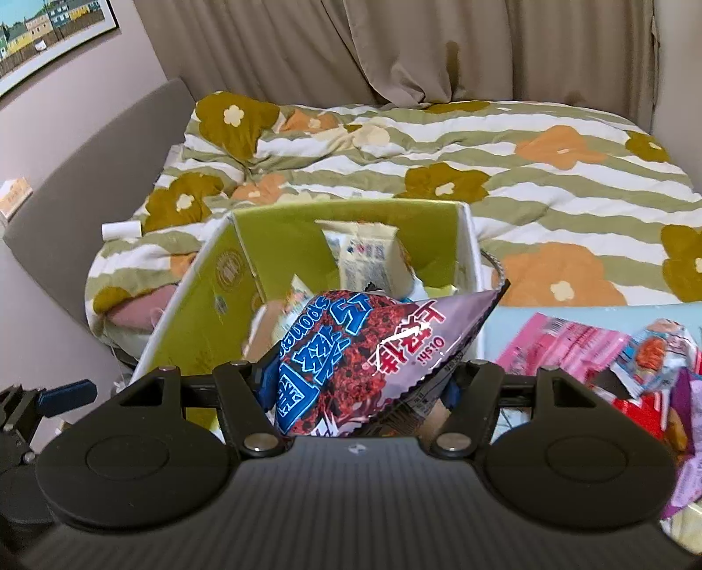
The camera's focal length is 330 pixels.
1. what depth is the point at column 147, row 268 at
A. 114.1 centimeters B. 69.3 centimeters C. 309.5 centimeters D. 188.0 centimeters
B
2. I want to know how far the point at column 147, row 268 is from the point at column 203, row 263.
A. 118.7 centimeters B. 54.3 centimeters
B
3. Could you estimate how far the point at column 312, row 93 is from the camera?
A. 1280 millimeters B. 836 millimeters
A
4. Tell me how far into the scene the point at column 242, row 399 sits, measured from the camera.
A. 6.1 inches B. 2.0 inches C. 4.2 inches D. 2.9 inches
D
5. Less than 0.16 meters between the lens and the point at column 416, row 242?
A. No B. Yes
A
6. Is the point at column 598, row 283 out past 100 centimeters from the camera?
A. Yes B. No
B
